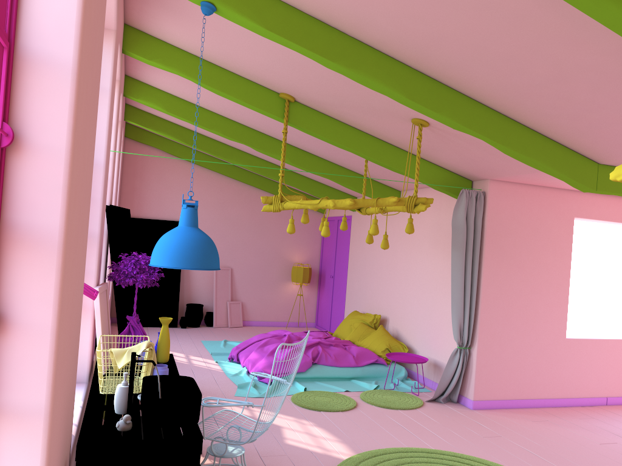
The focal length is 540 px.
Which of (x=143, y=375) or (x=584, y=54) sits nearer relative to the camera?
(x=584, y=54)

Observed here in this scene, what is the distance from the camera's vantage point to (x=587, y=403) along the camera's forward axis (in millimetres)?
7399

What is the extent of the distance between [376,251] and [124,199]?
532 centimetres

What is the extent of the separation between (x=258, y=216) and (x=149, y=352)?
823cm

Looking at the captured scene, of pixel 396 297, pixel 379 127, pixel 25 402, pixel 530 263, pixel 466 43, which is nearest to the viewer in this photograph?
pixel 25 402

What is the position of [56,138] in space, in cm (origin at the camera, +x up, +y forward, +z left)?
(34, 181, 86)

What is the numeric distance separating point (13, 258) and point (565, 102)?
4.08 meters

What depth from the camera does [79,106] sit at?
1.94 metres

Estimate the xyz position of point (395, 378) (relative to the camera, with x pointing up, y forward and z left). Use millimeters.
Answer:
(-2081, 8015, -1252)

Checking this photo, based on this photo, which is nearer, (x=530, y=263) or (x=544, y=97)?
(x=544, y=97)

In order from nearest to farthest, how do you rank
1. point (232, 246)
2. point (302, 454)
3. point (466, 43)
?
point (466, 43) → point (302, 454) → point (232, 246)

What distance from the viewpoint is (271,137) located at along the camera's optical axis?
327 inches

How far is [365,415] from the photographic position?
246 inches

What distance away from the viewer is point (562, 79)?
13.0 ft

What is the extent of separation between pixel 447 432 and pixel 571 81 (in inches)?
150

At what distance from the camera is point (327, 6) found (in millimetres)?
4051

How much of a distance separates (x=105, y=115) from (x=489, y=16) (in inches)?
116

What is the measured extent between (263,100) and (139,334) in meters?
3.04

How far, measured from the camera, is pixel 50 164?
5.93 ft

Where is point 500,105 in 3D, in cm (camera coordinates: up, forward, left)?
(117, 472, -166)

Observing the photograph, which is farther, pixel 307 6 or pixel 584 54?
pixel 307 6

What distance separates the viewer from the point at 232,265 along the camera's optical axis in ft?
39.0

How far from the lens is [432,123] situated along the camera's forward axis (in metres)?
5.63
